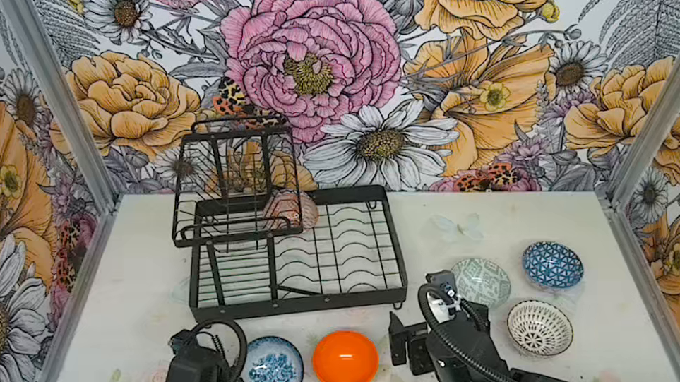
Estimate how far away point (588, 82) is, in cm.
105.7
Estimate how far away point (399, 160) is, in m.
1.21
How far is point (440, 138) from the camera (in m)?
1.16
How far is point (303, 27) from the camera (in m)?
0.97
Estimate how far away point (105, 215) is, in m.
1.26
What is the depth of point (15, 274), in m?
0.93
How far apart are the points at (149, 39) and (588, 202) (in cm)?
100.4
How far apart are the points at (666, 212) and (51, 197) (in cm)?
124.3
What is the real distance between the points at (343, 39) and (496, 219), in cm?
52.6
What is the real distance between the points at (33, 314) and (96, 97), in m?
0.44
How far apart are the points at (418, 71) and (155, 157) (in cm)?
59.6
